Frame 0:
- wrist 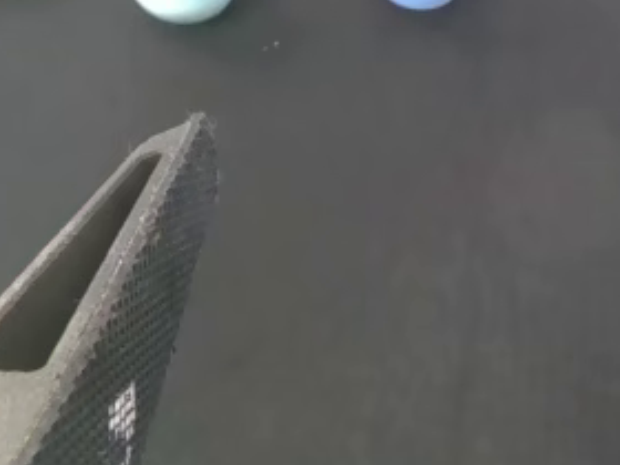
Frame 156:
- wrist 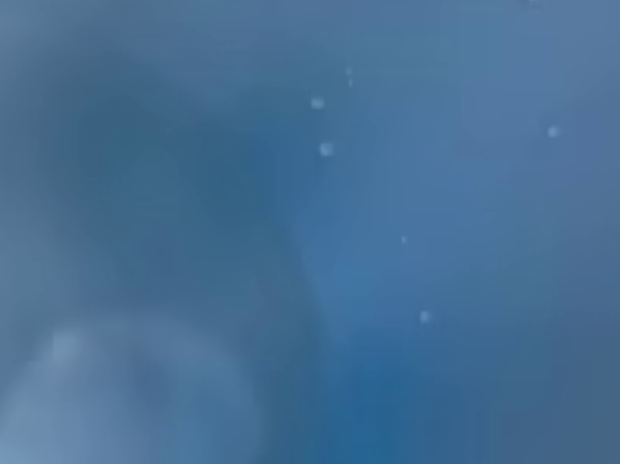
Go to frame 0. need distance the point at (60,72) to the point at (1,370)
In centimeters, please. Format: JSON {"answer_cm": 39.3}
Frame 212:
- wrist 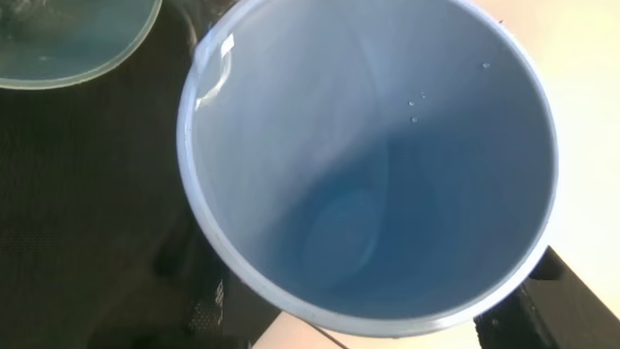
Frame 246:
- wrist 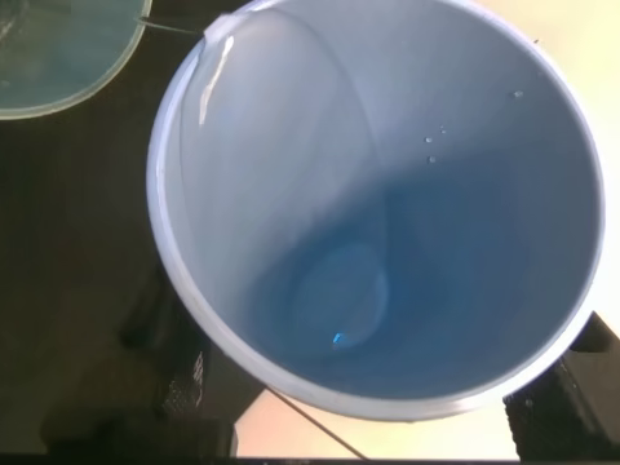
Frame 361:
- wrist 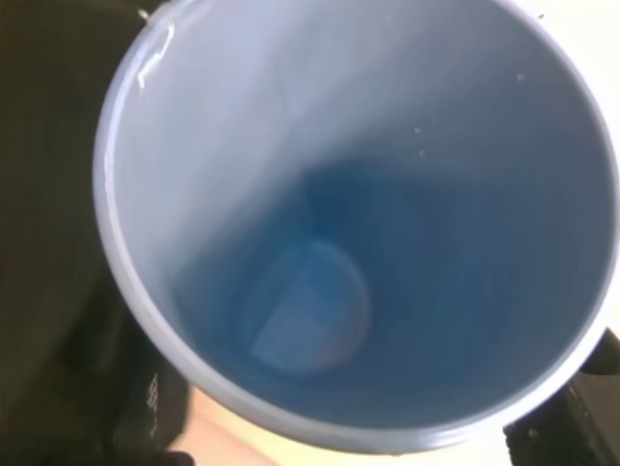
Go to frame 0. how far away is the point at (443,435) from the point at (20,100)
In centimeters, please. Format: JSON {"answer_cm": 30.3}
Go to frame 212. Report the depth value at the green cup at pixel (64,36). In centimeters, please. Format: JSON {"answer_cm": 12.5}
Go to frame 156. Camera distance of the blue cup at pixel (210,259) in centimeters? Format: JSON {"answer_cm": 13.4}
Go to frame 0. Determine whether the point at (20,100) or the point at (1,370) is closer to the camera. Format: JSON {"answer": "point at (1,370)"}
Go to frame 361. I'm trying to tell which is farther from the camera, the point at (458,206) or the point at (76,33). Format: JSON {"answer": "point at (76,33)"}
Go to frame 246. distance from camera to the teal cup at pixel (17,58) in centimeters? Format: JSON {"answer_cm": 12.8}
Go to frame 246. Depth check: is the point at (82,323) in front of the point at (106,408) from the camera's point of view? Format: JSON {"answer": false}
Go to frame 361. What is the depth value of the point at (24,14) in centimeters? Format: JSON {"answer_cm": 21.9}
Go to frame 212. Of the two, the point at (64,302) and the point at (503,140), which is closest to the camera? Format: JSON {"answer": "point at (503,140)"}
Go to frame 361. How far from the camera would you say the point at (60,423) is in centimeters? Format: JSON {"answer_cm": 6.6}
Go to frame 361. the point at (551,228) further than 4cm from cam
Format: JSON {"answer": true}
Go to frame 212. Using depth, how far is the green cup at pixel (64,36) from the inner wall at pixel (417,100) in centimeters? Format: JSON {"answer_cm": 12.5}
